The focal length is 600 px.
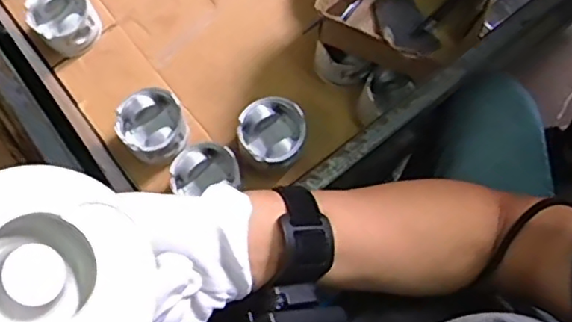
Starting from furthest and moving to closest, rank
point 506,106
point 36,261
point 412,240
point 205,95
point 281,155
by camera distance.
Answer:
point 205,95
point 281,155
point 506,106
point 412,240
point 36,261

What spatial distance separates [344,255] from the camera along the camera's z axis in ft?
1.18

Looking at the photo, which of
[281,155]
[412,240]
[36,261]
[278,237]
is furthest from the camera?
[281,155]

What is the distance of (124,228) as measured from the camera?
25.8 centimetres

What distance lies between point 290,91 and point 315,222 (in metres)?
0.57

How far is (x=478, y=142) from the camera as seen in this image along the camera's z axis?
2.424 ft

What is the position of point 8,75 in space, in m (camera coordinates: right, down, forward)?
(-0.247, -0.076, 0.524)

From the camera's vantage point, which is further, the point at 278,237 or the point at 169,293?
the point at 278,237

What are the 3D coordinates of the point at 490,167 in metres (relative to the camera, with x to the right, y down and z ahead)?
(0.250, 0.008, 0.737)

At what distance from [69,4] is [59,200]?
0.74m

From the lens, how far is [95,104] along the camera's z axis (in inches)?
35.44

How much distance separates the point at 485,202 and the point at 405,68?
1.382 feet

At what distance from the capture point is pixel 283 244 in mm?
338

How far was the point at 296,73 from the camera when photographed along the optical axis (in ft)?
2.96

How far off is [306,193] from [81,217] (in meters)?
0.15

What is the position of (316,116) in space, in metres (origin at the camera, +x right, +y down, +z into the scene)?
(0.045, -0.065, 0.884)

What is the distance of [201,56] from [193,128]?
4.53 inches

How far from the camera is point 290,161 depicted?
0.82 meters

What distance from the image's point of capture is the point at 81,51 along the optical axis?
90.0 cm

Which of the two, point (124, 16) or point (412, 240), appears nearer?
point (412, 240)

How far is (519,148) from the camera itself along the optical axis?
722 millimetres

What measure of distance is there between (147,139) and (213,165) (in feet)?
0.32

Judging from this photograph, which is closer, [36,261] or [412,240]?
[36,261]
